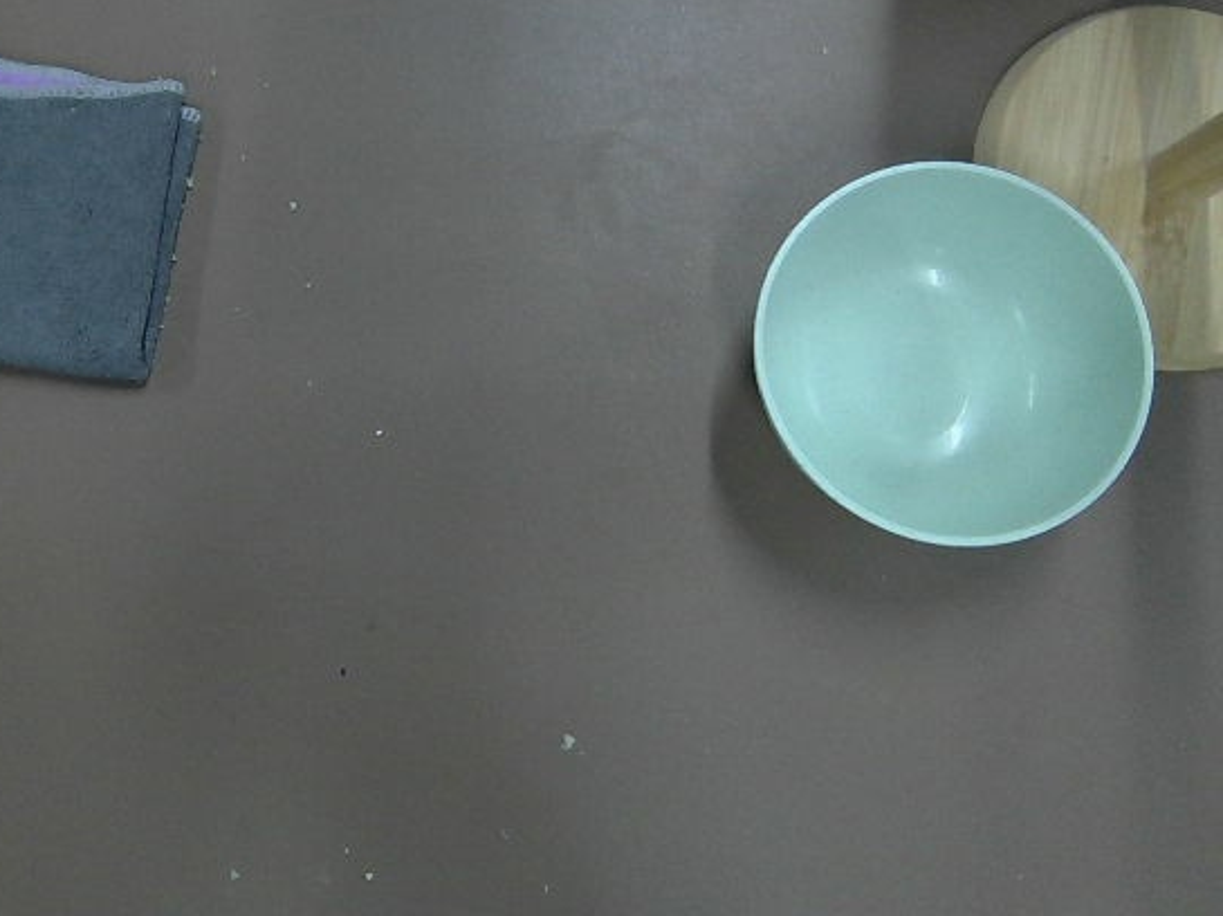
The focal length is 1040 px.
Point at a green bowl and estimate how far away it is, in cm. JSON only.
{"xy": [957, 344], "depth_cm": 39.8}
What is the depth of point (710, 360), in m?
0.413
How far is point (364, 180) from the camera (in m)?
0.432
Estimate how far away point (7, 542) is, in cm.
40.9
